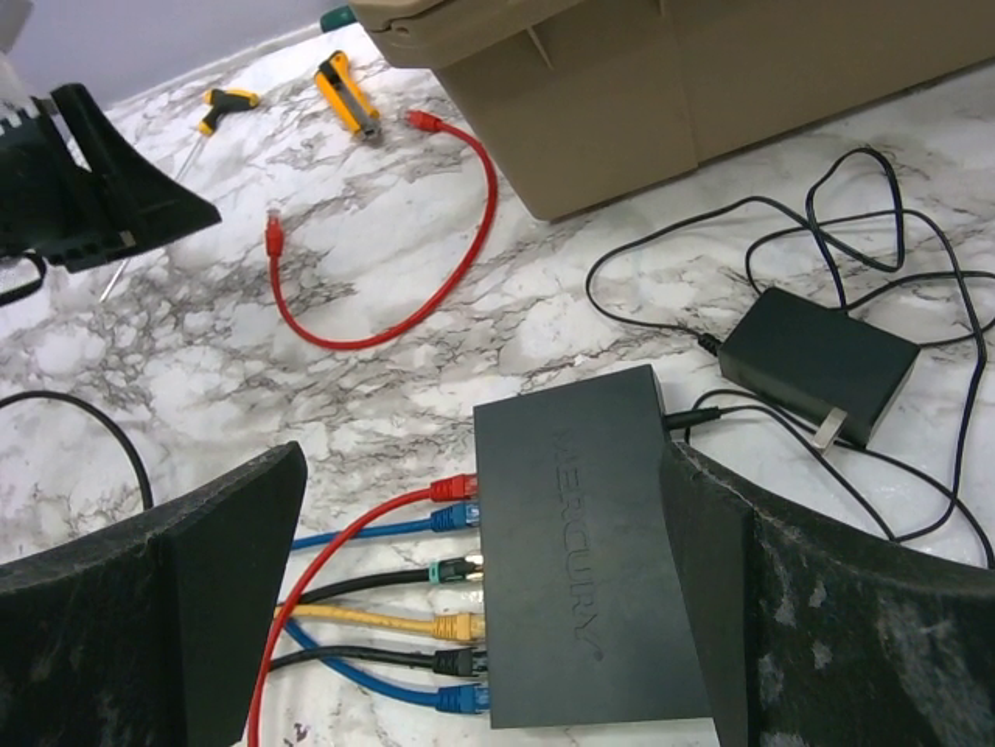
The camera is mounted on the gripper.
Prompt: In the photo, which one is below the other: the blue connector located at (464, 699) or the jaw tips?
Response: The blue connector located at (464, 699).

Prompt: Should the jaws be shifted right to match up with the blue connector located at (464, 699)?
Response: No.

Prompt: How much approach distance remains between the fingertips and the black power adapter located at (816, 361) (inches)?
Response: About 3.8 in.

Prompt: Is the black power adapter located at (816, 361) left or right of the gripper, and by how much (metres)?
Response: 0.146 m to the right.

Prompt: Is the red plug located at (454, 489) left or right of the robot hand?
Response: Left.

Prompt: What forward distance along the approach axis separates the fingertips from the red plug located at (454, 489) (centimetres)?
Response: About 8.8 cm.

